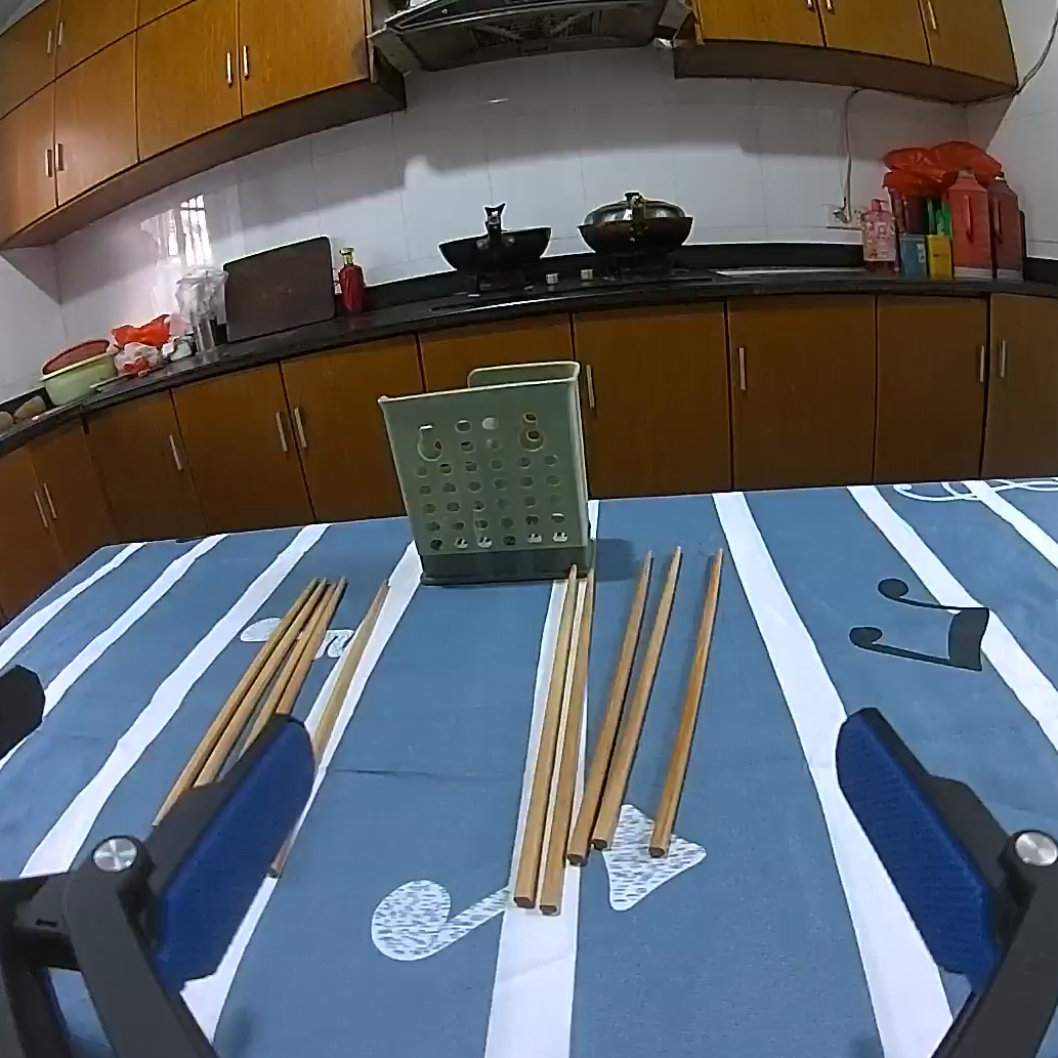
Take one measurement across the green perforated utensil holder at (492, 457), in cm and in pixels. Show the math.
Real span ≈ 12.9 cm
Opposite edges: (400, 483), (584, 468)
Span in the image = √((584 - 400)² + (483 - 468)²) = 185 px
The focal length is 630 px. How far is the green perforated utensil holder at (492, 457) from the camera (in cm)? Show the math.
Distance = focal length × real span / span in the image = 630 × 12.9 / 185 = 43.9 cm
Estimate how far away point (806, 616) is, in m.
0.377
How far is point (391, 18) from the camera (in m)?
1.181
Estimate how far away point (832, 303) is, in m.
1.427
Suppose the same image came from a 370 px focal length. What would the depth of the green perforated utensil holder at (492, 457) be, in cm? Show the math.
Distance = focal length × real span / span in the image = 370 × 12.9 / 185 = 25.8 cm
